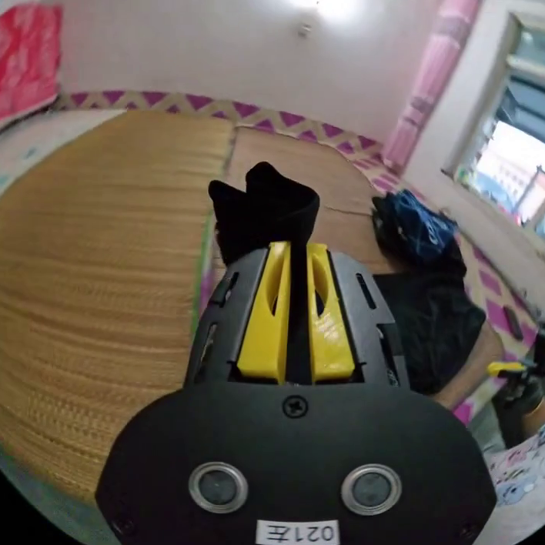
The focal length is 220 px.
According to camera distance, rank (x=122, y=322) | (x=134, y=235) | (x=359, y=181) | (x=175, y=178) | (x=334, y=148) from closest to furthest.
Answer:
(x=122, y=322), (x=134, y=235), (x=175, y=178), (x=359, y=181), (x=334, y=148)

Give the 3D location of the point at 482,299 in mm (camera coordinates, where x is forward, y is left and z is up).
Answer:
(636, -866, -151)

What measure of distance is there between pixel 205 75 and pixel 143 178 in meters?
1.284

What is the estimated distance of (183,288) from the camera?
408 mm

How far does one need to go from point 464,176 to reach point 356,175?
901mm

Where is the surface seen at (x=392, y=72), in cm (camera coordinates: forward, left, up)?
(114.1, -99.2, 169.7)

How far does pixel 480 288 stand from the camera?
689 millimetres

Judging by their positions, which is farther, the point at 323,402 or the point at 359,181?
the point at 359,181

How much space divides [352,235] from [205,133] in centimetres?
101.7

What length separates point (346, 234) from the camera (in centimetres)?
69.8

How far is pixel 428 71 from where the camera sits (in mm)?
972

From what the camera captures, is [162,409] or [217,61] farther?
[217,61]

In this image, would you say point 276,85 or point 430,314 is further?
point 276,85

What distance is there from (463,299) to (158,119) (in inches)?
73.17

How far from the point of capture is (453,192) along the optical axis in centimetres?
115.2

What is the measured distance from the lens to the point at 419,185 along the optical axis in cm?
143.4

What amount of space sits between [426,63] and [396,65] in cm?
28.7

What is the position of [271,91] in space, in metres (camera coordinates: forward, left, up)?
(1.337, 0.056, 1.409)

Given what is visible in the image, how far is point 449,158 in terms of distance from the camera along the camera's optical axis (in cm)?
113.4

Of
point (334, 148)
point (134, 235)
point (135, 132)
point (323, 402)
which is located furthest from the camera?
point (334, 148)

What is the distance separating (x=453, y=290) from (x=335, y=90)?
1770 millimetres

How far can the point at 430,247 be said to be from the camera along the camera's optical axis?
558mm

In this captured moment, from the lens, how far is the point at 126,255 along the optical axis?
413 mm
